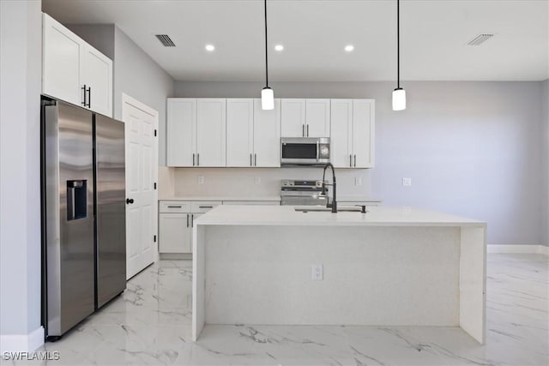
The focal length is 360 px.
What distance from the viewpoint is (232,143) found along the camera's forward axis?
5039 mm

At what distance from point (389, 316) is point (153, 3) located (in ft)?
10.4

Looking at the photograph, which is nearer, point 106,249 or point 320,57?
point 106,249

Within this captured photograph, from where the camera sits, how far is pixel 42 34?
7.70 ft

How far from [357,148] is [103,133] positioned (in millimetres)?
3356

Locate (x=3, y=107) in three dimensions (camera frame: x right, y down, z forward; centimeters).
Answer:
(-167, -46, 219)

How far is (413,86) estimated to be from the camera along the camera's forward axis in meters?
5.36

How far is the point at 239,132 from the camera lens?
5.03 metres

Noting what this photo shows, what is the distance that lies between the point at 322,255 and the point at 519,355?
1.36m

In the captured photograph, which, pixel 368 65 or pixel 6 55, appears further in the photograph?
pixel 368 65

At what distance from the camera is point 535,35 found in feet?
11.9

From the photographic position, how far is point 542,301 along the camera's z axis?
3230 mm

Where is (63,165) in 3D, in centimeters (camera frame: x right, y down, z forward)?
(-140, -11, 236)

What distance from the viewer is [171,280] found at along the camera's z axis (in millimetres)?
3818

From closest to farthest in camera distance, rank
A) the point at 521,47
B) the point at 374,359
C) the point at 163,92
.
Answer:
the point at 374,359
the point at 521,47
the point at 163,92

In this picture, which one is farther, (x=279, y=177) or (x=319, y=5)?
(x=279, y=177)

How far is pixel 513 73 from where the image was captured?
4.92m

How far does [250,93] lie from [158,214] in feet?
7.28

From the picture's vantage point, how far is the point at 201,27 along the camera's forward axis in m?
3.48

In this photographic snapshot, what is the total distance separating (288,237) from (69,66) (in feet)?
6.82

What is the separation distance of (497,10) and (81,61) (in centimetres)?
353

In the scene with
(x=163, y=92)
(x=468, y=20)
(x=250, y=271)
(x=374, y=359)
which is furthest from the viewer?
(x=163, y=92)

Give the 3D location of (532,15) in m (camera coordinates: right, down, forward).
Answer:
(2.31, -1.50, 3.19)
